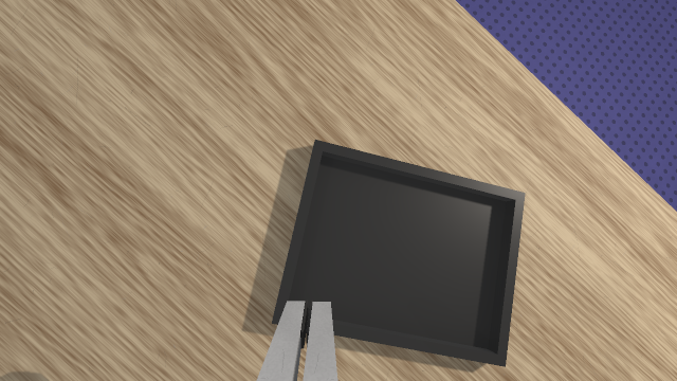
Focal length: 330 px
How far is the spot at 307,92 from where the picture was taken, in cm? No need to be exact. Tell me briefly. From the viewpoint of this photo, the spot at 307,92 is 25cm away.
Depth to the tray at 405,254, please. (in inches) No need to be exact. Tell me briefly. Looking through the camera, the tray at 405,254 is about 9in away.
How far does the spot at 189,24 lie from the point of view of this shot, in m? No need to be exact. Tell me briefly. The spot at 189,24 has a depth from the camera of 0.24m.
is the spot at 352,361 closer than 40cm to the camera yes
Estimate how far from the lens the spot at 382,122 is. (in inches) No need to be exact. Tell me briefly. The spot at 382,122 appears at a camera distance of 10in.
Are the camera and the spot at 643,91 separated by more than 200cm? no
